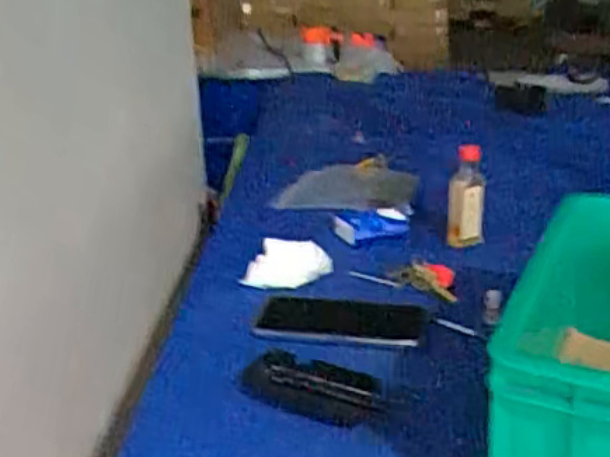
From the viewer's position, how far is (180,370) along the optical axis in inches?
29.63

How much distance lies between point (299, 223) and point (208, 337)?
0.772ft

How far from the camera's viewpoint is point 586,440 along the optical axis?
1.422 feet

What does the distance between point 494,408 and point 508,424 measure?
13mm

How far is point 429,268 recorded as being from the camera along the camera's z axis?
81.3 cm

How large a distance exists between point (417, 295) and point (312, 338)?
15.3 cm

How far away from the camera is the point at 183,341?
755 mm

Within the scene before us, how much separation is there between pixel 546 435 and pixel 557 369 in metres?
0.044

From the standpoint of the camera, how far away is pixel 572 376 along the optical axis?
1.378ft

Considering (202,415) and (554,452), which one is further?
(202,415)

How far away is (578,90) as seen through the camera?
1.510m

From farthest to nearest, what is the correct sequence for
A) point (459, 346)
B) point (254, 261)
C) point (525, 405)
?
point (254, 261) > point (459, 346) > point (525, 405)

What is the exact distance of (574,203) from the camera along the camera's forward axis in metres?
0.627

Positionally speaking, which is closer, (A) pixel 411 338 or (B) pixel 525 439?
(B) pixel 525 439

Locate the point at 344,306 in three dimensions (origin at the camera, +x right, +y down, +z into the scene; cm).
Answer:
(3.9, 7.8, 78.0)

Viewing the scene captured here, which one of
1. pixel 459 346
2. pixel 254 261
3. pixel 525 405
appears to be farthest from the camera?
pixel 254 261

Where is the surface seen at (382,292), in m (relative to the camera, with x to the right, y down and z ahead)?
(0.082, 0.068, 0.830)

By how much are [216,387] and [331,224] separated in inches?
11.02

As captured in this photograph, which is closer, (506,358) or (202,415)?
(506,358)

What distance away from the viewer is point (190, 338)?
0.754 m

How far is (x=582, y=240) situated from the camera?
642 mm

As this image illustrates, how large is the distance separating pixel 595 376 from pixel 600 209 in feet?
0.794

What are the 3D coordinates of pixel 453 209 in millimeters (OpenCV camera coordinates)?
(178, -23, 929)
